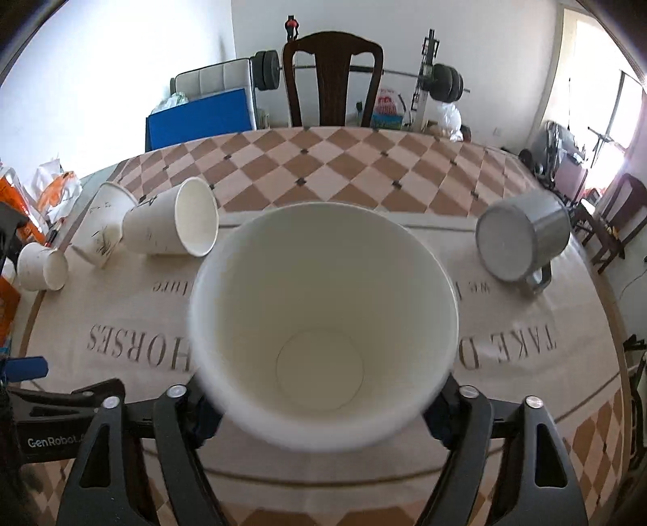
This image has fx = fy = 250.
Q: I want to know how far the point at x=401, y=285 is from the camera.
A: approx. 3.8in
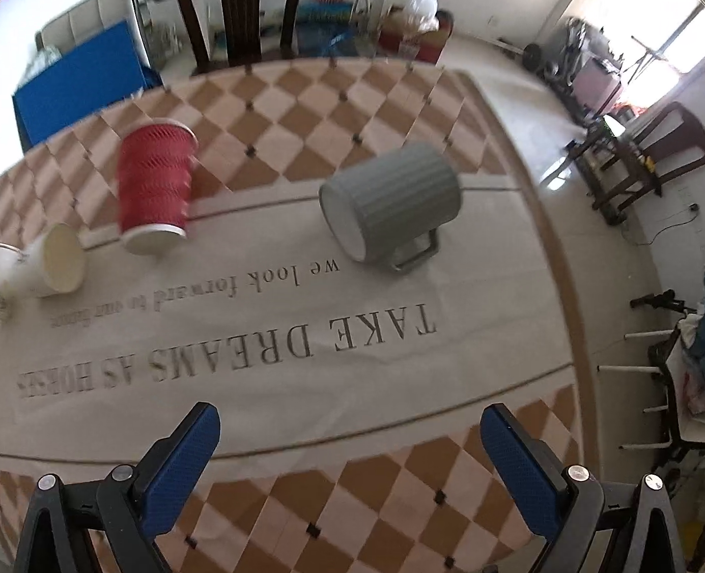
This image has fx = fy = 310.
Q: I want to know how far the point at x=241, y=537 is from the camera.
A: approx. 8.0in
